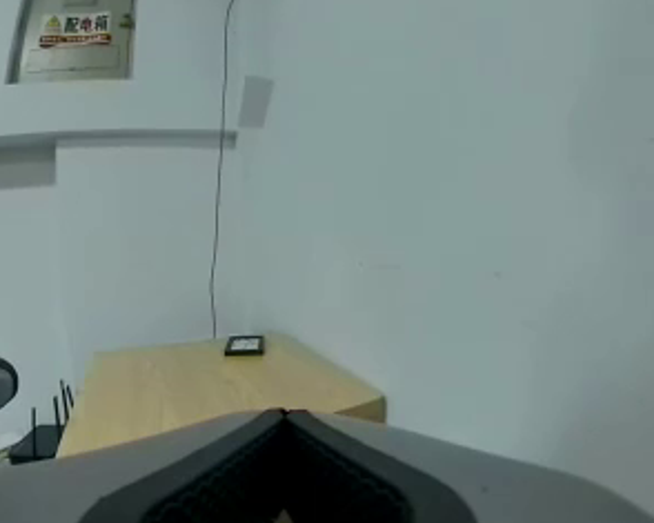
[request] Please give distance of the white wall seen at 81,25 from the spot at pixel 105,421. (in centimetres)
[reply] 136.5cm
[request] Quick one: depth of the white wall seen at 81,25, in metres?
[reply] 0.907m
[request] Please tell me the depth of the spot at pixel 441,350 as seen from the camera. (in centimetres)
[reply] 54.5cm
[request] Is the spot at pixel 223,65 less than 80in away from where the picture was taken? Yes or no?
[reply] Yes
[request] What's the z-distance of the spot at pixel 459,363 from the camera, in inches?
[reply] 20.2in
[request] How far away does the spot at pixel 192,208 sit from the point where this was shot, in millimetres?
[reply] 1154mm
